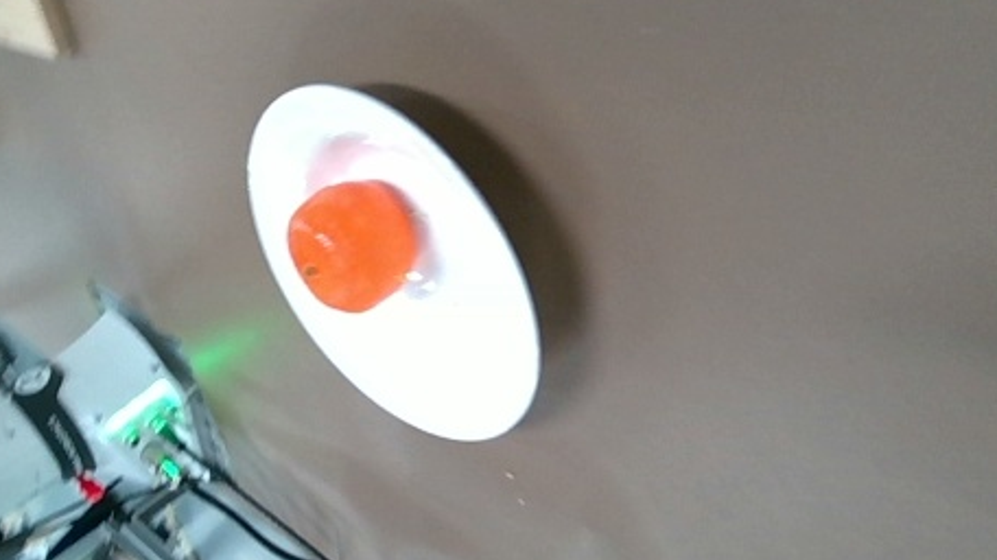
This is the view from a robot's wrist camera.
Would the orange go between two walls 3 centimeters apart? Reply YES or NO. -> NO
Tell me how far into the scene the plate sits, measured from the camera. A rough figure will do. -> Relative to the camera, the plate sits at a depth of 47 centimeters.
